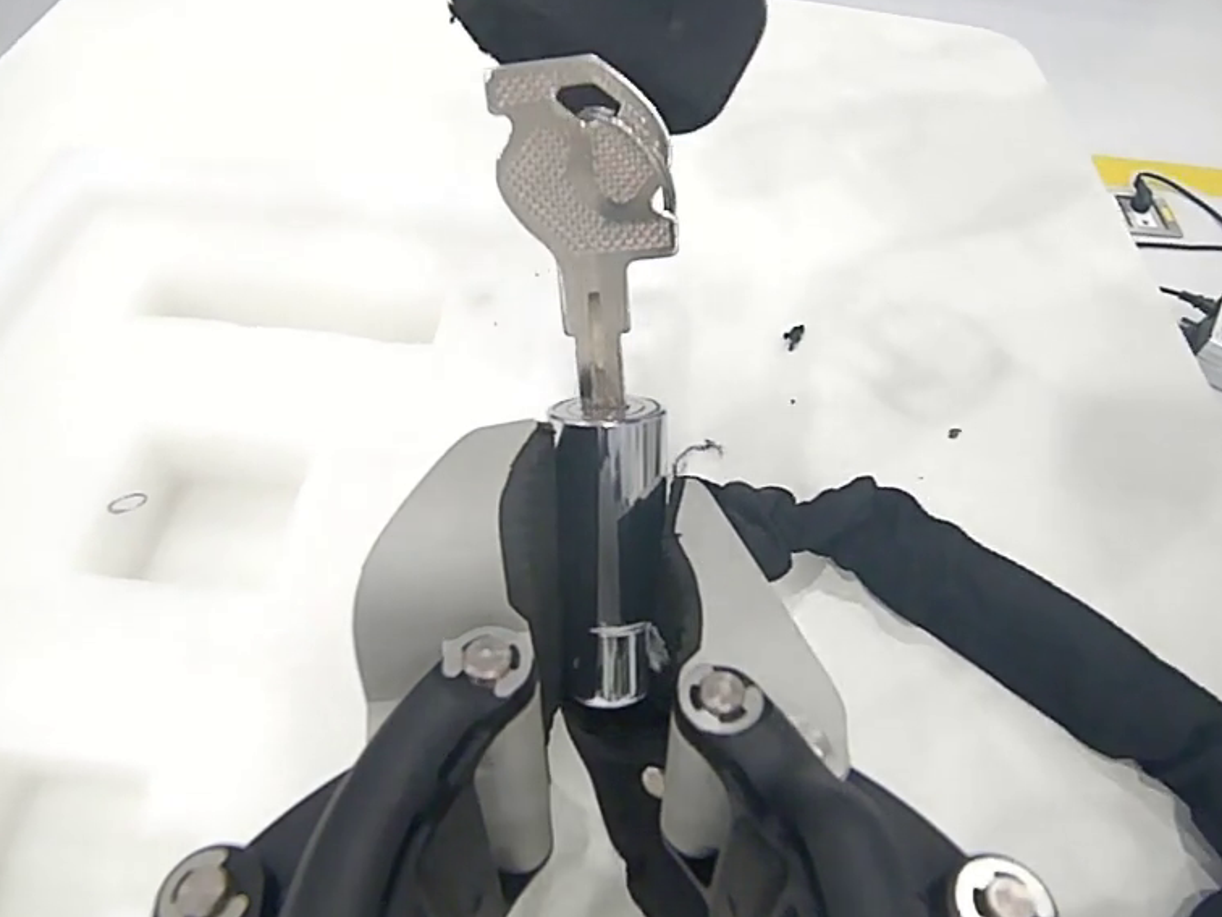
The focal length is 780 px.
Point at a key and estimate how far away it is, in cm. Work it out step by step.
Position in the image: (573, 196)
Edges: (570, 57), (611, 394)
Apparent size = √((611 − 570)² + (394 − 57)²) = 339 px
True size ≈ 4.5 cm
Distance = focal length × true size ÷ apparent size = 780 × 4.5 ÷ 339 = 10.4 cm
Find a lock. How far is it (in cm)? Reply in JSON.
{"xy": [611, 600], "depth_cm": 11.9}
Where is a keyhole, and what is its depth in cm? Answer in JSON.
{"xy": [600, 414], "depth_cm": 11.5}
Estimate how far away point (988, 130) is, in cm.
43.4
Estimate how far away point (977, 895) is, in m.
0.07
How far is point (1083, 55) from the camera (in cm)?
173.8
